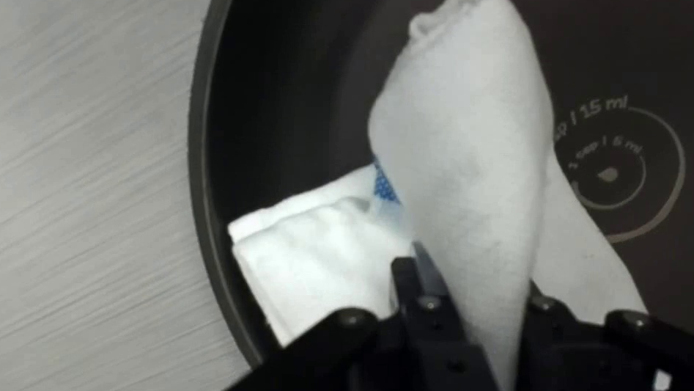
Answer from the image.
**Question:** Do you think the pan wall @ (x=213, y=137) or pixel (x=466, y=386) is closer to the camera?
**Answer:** Pixel (x=466, y=386)

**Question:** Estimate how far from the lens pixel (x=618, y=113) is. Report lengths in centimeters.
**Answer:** 19.6 cm

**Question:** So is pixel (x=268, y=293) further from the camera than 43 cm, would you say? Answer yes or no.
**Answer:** No

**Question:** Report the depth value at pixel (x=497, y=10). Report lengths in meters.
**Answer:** 0.137 m

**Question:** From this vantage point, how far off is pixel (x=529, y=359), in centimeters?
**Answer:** 11.3 cm

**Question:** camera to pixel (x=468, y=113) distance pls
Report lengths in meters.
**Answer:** 0.133 m

